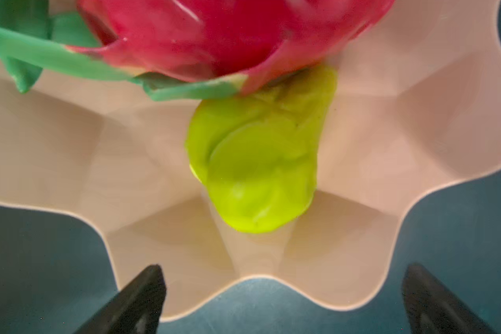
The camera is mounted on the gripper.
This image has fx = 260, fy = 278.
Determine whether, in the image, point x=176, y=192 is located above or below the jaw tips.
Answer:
above
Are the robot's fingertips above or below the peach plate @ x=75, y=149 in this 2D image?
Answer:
below
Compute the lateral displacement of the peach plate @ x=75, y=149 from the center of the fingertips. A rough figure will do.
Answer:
11 cm to the left
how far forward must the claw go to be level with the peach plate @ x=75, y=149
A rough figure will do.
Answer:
6 cm
